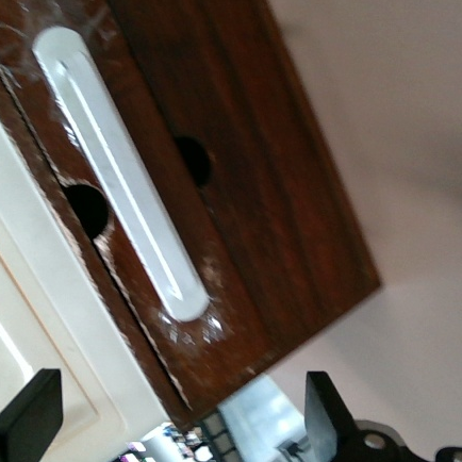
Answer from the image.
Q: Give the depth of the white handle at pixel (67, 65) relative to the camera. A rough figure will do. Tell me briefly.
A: 10 in, roughly.
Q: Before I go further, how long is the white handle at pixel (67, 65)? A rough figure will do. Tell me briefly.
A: Roughly 8 in.
